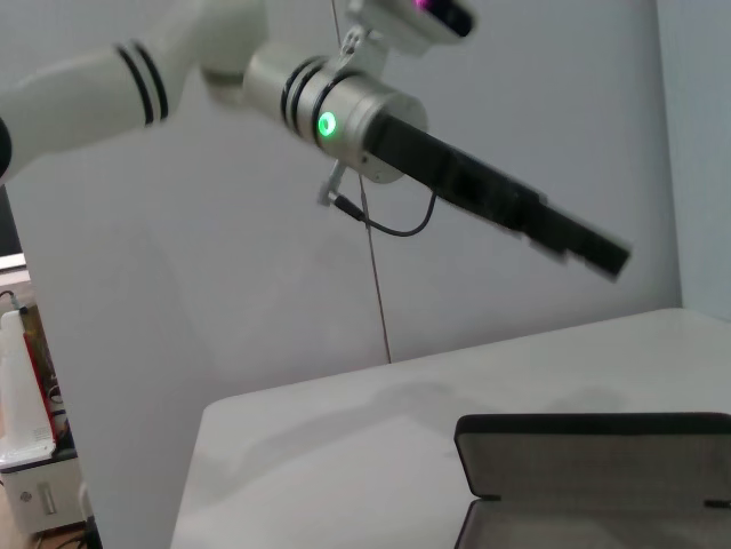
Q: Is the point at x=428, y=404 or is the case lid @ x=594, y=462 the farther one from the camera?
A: The point at x=428, y=404 is deeper.
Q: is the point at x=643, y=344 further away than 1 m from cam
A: no
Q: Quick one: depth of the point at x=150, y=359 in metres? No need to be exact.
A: Somewhere near 0.78 m.
